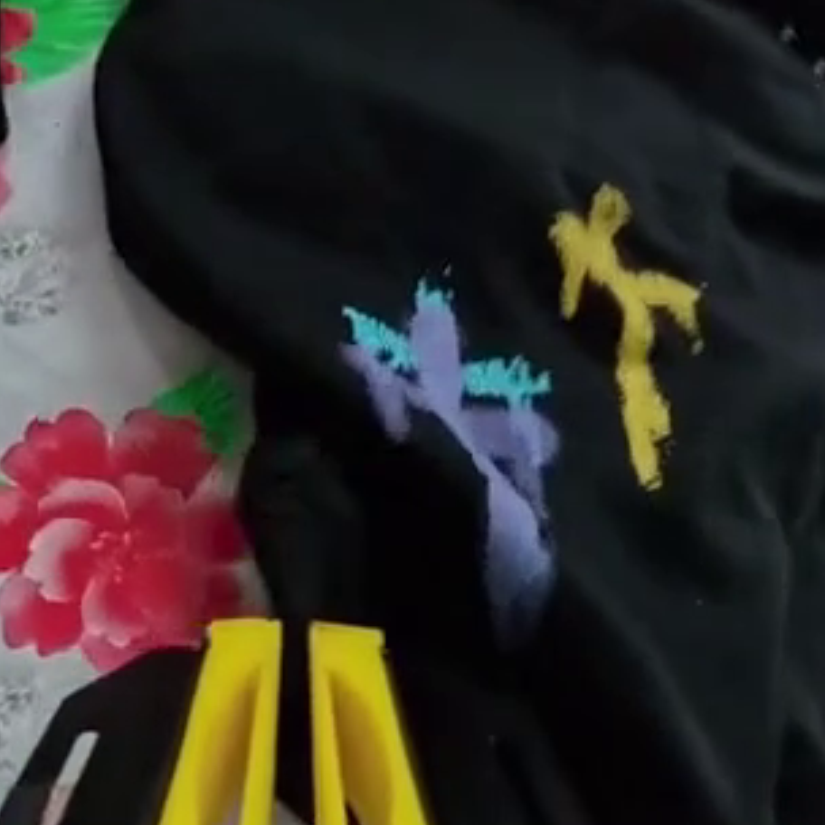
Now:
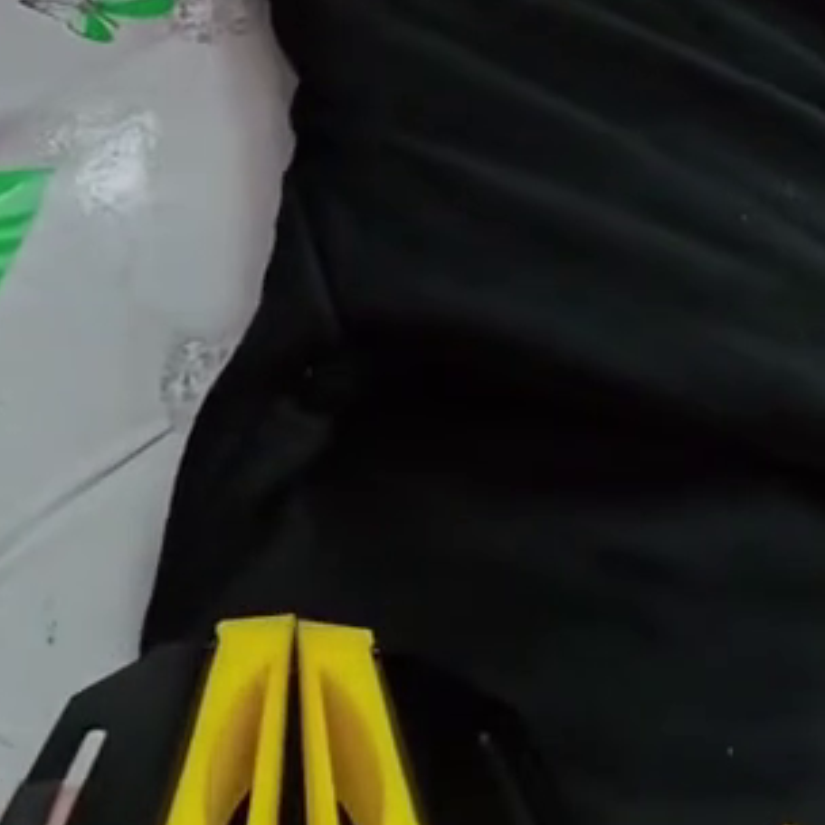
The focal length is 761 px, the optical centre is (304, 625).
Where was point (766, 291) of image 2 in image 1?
[665, 94]
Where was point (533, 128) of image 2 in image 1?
out of view
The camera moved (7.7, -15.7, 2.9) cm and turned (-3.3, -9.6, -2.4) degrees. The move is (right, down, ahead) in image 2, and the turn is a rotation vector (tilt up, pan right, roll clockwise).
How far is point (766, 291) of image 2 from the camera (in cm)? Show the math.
Same point in image 1: (665, 94)
Lens distortion: too large to triangulate
Estimated depth ≈ 22.5 cm
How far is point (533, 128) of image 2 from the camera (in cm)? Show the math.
Same point in image 1: out of view, so can't triangulate
Estimated depth ≈ 22.0 cm
